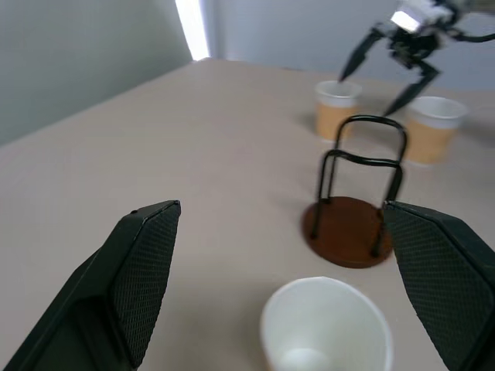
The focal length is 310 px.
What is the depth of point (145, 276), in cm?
7.4
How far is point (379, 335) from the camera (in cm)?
18.6
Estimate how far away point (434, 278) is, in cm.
7.5
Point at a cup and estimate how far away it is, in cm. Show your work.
Pixel: (336, 97)
Edge pixels: (317, 111), (356, 111)
Span in the image = 356 - 317 = 39 px
Actual span: about 5.8 cm
Distance = focal length * actual span / span in the image = 310 * 5.8 / 39 = 46.1 cm
